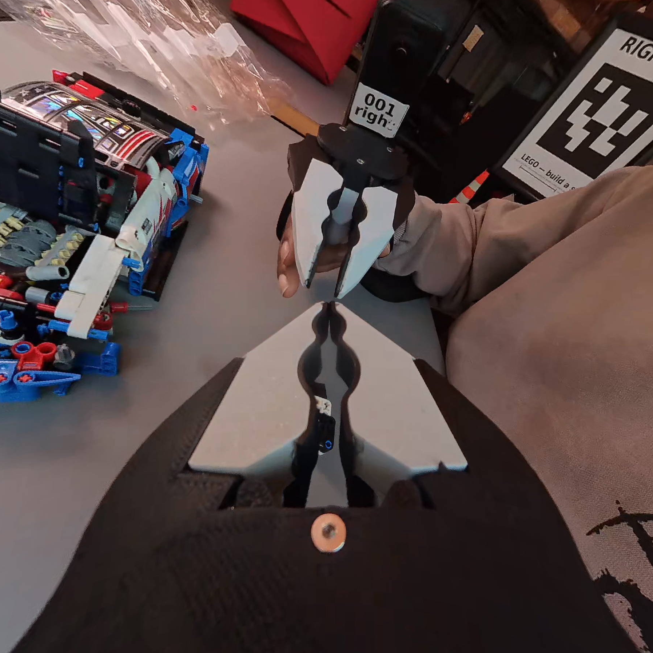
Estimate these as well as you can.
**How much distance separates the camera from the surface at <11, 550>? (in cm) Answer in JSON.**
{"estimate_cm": 11.8}

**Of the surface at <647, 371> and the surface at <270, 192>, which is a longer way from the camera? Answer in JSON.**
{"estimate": "surface at <270, 192>"}

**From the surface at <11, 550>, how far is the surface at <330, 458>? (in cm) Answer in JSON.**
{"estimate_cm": 15.7}

